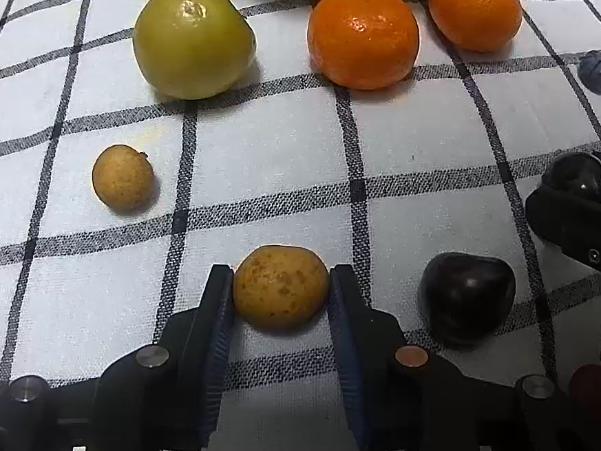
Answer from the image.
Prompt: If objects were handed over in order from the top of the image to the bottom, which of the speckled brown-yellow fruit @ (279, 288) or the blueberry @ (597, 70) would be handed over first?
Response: the blueberry

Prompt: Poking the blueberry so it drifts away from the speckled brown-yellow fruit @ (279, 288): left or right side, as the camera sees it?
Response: left

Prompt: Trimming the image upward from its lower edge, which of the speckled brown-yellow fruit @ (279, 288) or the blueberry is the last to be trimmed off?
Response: the blueberry

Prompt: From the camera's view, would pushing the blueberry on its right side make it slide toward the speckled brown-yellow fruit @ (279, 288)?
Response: yes

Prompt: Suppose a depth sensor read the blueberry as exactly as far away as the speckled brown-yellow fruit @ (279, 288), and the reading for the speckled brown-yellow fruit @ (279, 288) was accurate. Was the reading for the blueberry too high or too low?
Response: too low

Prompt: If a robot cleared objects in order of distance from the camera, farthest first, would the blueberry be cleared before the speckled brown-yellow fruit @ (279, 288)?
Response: yes

